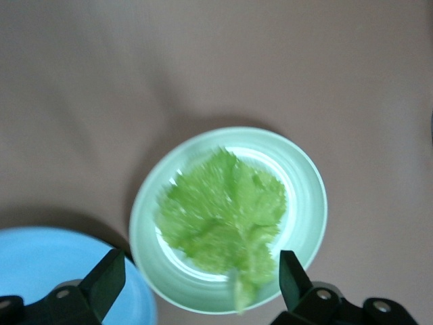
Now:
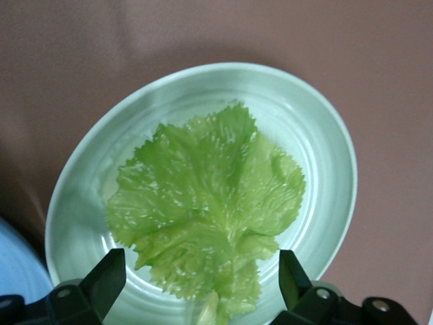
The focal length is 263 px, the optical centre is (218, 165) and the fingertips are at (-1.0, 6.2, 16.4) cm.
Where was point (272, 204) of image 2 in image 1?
[262, 204]
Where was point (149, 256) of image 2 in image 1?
[189, 251]
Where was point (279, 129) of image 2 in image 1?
[255, 156]
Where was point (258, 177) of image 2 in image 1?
[247, 189]
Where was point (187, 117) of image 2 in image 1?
[190, 167]
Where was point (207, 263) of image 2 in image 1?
[225, 250]
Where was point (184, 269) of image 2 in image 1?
[211, 256]
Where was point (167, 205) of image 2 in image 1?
[193, 220]
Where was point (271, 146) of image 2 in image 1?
[250, 169]
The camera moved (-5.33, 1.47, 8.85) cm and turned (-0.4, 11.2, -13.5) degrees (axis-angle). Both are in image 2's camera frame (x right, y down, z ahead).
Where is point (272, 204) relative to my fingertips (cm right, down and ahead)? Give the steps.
Same point in image 1: (262, 204)
Lens distortion: small
With the camera's turn undone = (262, 204) rotated by (0.4, -11.2, 13.5) degrees = (201, 205)
Disparity in x = 201 − 272 = -71 px
Pixels from centre = 201 − 218 = -17 px
Depth = (focal length × move right − pixels from centre × move ahead) ÷ disparity = (263 × (-5.33) − (-17) × 8.85) ÷ (-71) = (-1401.79 − (-150.45)) ÷ (-71) = -1251.34 ÷ (-71) = 17.6 cm
Right of the camera = (x − centre x) × depth ÷ focal length = (272 − 218) × 17.6 ÷ 263 = 3.6 cm
Down from the camera = (y − centre y) × depth ÷ focal length = (204 − 165) × 17.6 ÷ 263 = 2.6 cm
Offset = (right, down, depth) − fingertips = (3.6, 2.6, 17.6) − (-1.0, 6.2, 16.4) = (4.6, -3.6, 1.2) cm
Between the fingers? no
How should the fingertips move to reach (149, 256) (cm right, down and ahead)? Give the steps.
Same point in image 1: (189, 251)
Lens distortion: small
With the camera's turn undone = (189, 251) rotated by (0.4, -11.2, 13.5) degrees = (115, 237)
Disparity in x = 115 − 149 = -34 px
Pixels from centre = 115 − 218 = -103 px
Depth = (focal length × move right − pixels from centre × move ahead) ÷ disparity = (263 × (-5.33) − (-103) × 8.85) ÷ (-34) = (-1401.79 − (-911.55)) ÷ (-34) = -490.24 ÷ (-34) = 14.4 cm
Right of the camera = (x − centre x) × depth ÷ focal length = (149 − 218) × 14.4 ÷ 263 = -3.8 cm
Down from the camera = (y − centre y) × depth ÷ focal length = (256 − 165) × 14.4 ÷ 263 = 5.0 cm
Offset = (right, down, depth) − fingertips = (-3.8, 5.0, 14.4) − (-1.0, 6.2, 16.4) = (-2.8, -1.2, -2.0) cm
Between the fingers? maybe
